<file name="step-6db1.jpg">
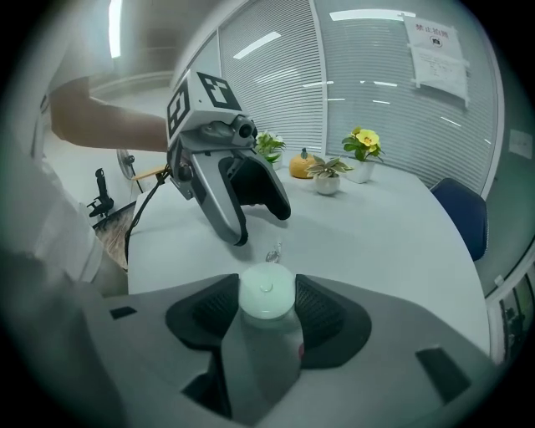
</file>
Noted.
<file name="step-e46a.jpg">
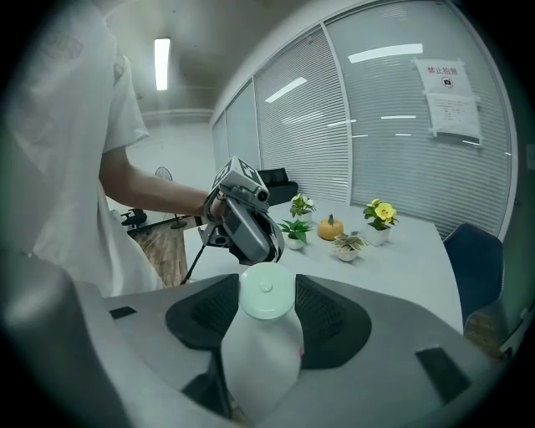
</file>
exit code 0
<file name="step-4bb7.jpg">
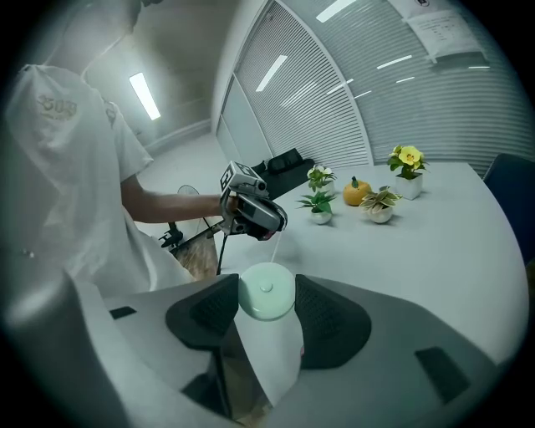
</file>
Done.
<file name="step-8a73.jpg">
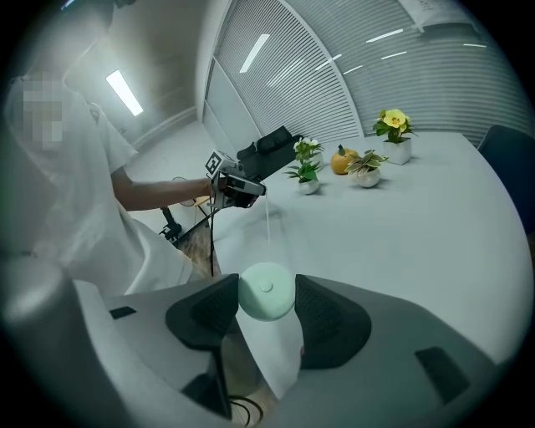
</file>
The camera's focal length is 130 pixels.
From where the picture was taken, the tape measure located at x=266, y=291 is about 9.6 cm away.
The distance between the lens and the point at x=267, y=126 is 124.3 cm.
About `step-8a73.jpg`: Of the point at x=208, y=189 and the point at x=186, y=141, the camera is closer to the point at x=208, y=189.
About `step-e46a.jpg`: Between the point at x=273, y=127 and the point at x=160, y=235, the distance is 286.7 cm.
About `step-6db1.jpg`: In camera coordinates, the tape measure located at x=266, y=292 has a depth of 10.5 cm.
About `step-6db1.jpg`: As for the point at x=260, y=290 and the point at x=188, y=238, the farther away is the point at x=188, y=238.
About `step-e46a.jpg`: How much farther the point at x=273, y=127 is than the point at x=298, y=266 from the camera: 91.6 cm.
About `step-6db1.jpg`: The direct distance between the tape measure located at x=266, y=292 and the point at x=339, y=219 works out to 16.7 cm.
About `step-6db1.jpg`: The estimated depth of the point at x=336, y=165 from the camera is 22.5 cm.
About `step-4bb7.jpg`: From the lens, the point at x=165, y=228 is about 290.8 cm away.
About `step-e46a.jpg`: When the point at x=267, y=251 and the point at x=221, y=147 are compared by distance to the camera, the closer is the point at x=267, y=251.
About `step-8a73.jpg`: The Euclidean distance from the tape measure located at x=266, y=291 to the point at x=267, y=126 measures 155.4 cm.
